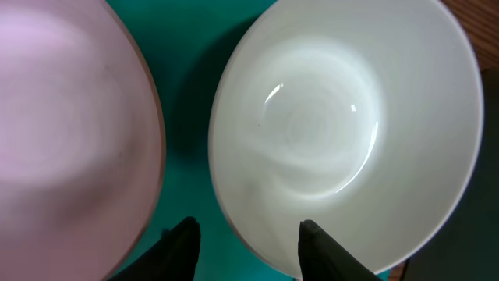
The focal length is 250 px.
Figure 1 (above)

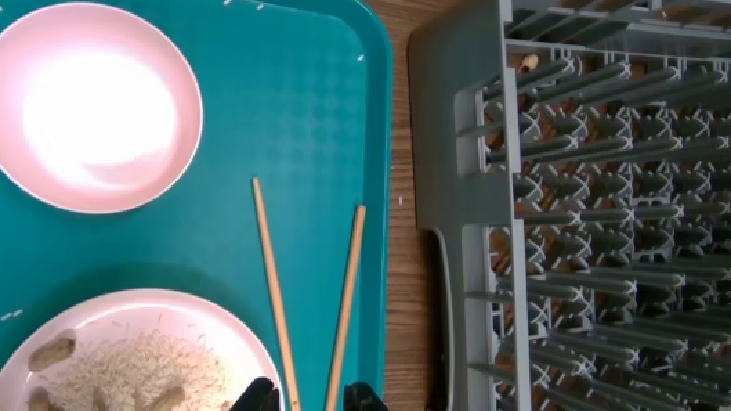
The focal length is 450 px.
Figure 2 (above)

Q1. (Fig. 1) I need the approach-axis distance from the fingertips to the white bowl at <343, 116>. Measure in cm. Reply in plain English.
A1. Around 6.3 centimeters forward.

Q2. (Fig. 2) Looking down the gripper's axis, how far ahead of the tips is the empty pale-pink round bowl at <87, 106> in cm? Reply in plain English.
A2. That'd be 22.4 centimeters.

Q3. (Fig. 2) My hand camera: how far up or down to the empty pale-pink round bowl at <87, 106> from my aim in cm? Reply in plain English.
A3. Nudge it 2.4 centimeters up.

